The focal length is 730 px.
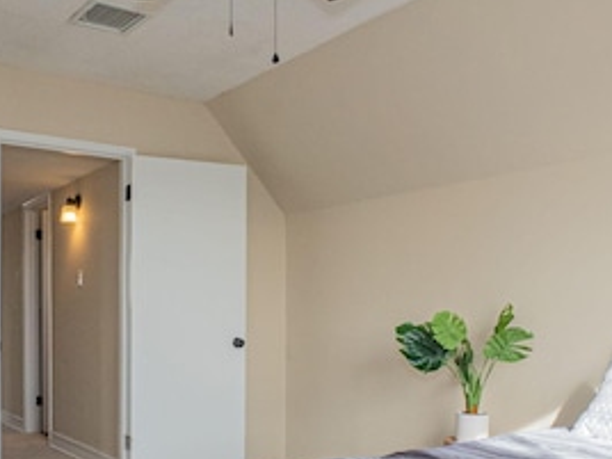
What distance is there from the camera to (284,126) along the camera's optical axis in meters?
4.62

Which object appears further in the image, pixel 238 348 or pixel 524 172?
pixel 238 348

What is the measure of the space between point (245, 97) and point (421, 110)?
3.97 ft

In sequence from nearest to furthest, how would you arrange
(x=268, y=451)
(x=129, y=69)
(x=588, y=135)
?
(x=588, y=135), (x=129, y=69), (x=268, y=451)

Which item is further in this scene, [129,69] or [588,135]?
[129,69]

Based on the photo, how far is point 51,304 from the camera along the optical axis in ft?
19.4

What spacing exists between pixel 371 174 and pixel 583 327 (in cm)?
153

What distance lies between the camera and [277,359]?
5162 mm

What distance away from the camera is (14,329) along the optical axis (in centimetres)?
657

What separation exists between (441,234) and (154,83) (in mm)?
1918

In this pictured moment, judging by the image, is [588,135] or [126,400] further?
[126,400]

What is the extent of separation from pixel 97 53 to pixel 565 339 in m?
2.79

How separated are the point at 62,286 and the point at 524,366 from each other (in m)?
3.60

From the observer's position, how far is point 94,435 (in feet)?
16.4

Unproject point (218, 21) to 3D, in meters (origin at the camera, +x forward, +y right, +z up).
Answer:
(3.59, -0.44, 0.98)

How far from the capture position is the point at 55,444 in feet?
18.3

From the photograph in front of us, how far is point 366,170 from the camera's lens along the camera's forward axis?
4.51m

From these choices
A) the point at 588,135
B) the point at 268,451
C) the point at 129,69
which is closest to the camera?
the point at 588,135

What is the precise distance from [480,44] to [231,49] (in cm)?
128

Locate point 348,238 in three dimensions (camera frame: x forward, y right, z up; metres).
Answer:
(4.80, 0.25, -0.07)

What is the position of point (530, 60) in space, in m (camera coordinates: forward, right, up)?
(3.39, 0.95, 0.71)

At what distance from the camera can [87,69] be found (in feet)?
13.8

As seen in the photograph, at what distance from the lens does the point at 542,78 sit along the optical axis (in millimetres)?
3431
